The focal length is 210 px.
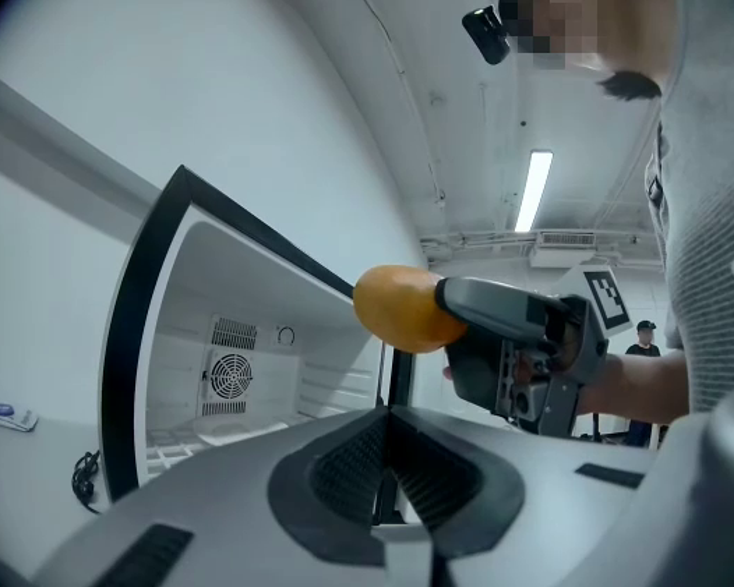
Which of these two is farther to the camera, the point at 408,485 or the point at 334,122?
the point at 334,122

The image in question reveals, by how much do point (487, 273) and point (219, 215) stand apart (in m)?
5.401

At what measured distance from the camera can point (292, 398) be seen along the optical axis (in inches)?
18.50

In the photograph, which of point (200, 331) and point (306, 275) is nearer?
point (306, 275)

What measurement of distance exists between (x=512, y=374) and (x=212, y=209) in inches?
11.33

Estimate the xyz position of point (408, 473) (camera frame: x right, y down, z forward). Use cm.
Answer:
(1.8, 8.7, 8.1)

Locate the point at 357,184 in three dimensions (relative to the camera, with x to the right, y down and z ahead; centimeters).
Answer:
(-9.4, -100.5, 182.9)

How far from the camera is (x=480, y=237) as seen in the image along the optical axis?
4089 millimetres

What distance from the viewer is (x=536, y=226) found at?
133.96 inches

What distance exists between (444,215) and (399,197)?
3.334ft

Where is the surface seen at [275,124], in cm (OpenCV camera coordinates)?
(-50.4, -90.7, 92.5)

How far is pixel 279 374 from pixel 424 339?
416mm

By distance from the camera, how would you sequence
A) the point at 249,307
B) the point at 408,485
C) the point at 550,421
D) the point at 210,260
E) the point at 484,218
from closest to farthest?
1. the point at 408,485
2. the point at 550,421
3. the point at 210,260
4. the point at 249,307
5. the point at 484,218

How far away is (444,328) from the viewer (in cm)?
14.3

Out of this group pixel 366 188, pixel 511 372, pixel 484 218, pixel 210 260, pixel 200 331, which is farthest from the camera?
pixel 484 218

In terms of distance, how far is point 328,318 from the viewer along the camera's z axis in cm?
41.9

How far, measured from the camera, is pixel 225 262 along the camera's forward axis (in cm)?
20.2

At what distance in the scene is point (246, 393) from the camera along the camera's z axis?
1.193 ft

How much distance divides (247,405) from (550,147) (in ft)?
12.652

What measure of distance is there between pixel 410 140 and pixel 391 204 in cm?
90.3

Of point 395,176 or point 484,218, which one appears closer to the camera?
point 395,176

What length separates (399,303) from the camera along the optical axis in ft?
0.463

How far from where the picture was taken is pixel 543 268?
3.948 metres
